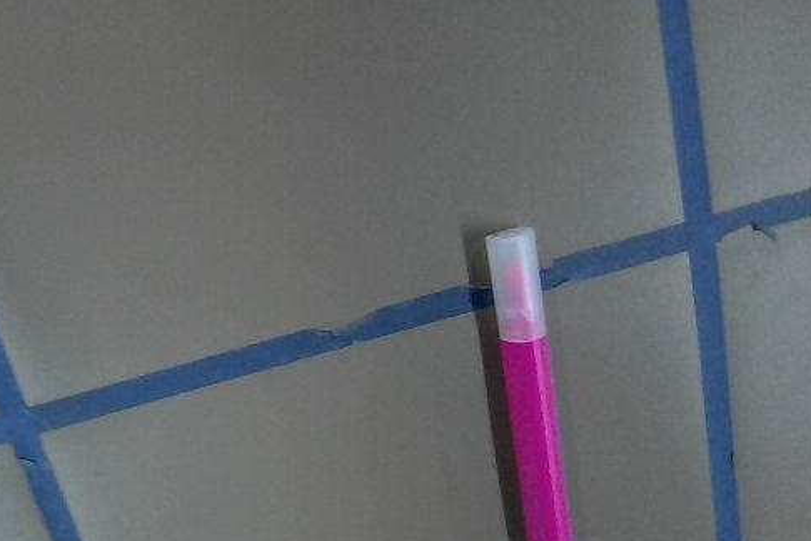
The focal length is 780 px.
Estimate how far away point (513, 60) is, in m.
0.241
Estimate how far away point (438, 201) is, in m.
0.252
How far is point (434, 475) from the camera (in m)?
0.282
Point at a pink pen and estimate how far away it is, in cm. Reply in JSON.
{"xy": [513, 249], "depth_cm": 24.8}
